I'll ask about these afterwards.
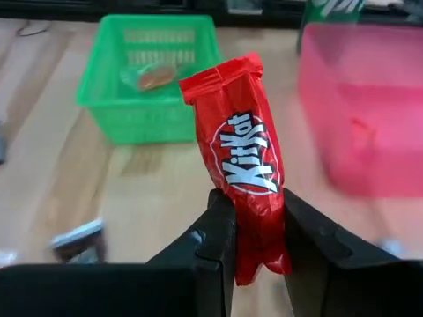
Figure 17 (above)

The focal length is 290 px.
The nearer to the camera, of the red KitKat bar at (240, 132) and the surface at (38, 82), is the red KitKat bar at (240, 132).
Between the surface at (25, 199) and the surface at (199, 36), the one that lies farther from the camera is the surface at (199, 36).
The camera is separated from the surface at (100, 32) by 28.1 cm.
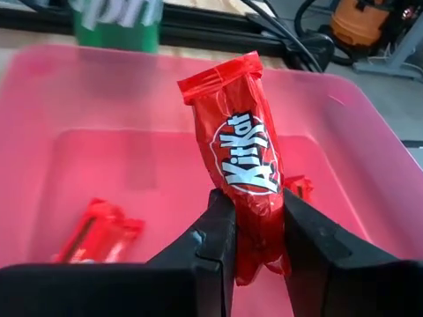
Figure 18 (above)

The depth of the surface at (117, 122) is 24.0 cm.
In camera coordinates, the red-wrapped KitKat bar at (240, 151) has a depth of 9.1 cm.
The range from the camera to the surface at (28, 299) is 3.5 cm.
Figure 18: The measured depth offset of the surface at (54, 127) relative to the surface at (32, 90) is 3.5 cm.
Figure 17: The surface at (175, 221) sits 21.1 cm from the camera.
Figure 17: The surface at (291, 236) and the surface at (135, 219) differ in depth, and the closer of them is the surface at (291, 236).
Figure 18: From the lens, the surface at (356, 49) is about 242.2 cm away.
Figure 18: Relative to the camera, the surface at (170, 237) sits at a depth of 18.9 cm.
